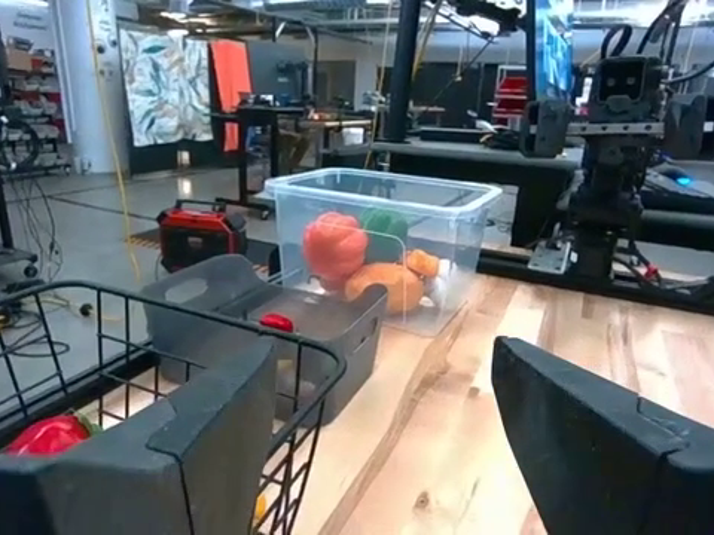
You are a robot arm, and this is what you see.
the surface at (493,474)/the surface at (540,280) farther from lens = surface at (540,280)
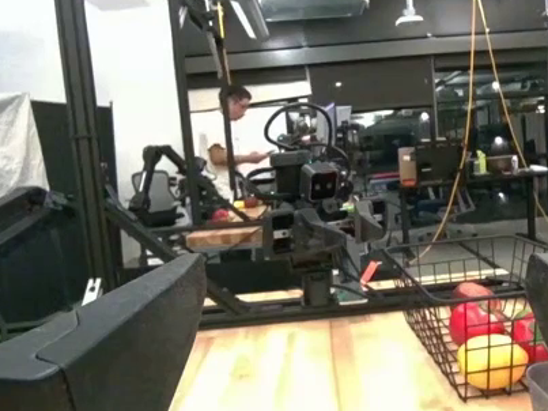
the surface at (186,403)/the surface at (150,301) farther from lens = surface at (186,403)
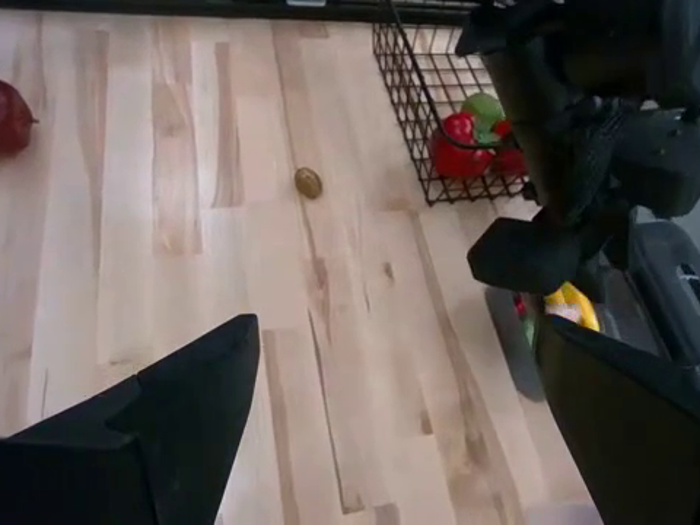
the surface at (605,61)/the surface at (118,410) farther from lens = surface at (605,61)
